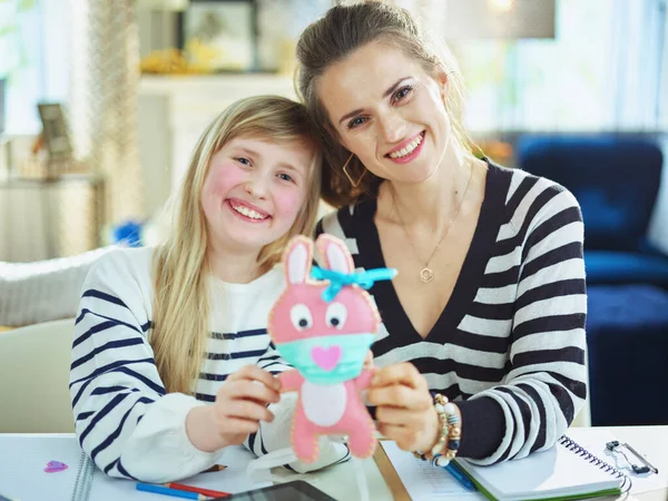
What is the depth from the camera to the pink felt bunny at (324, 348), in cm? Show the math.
Edges: (337, 237), (311, 462)
Real span across the line of sight ≈ 22.9 cm
Span in the image = √((337 - 311)² + (462 - 237)²) = 226 px
Focal length ≈ 770 px
Depth = focal length · real span / span in the image = 770 · 22.9 / 226 = 78.0 cm
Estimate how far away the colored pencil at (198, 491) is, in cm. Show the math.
Edges: (165, 484), (227, 496)
Real span across the line of sight ≈ 7.7 cm
Span in the image = √((227 - 165)² + (496 - 484)²) = 63 px
Depth = focal length · real span / span in the image = 770 · 7.7 / 63 = 94.1 cm
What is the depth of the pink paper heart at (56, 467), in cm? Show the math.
Edges: (45, 466), (67, 466)
Real span across the line of sight ≈ 2.9 cm
Span in the image = 67 - 45 = 22 px
Depth = focal length · real span / span in the image = 770 · 2.9 / 22 = 101.5 cm
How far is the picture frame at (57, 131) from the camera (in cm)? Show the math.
Edges: (49, 103), (60, 160)
Real span across the line of sight ≈ 32.2 cm
Span in the image = √((60 - 49)² + (160 - 103)²) = 58 px
Depth = focal length · real span / span in the image = 770 · 32.2 / 58 = 427.5 cm
